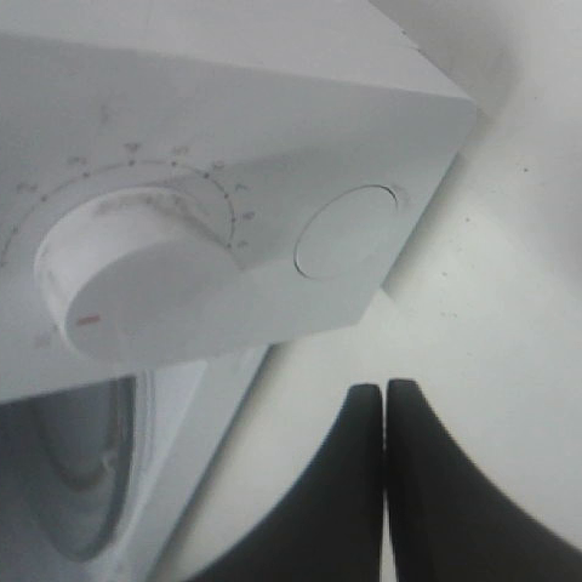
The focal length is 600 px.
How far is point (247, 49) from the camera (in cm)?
13.2
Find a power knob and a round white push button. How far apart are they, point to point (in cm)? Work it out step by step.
Power knob: pixel (129, 269), depth ~ 11.6 cm
Round white push button: pixel (349, 229), depth ~ 17.0 cm
Offset in the image plane ~ 4.2 cm
Depth offset = 17.0 - 11.6 = 5.4 cm
Straight-line distance = sqrt(offset in the image plane**2 + depth offset**2) = sqrt(4.2**2 + 5.4**2) = 6.8 cm
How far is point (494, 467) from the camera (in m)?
0.183
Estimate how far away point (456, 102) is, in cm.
16.1
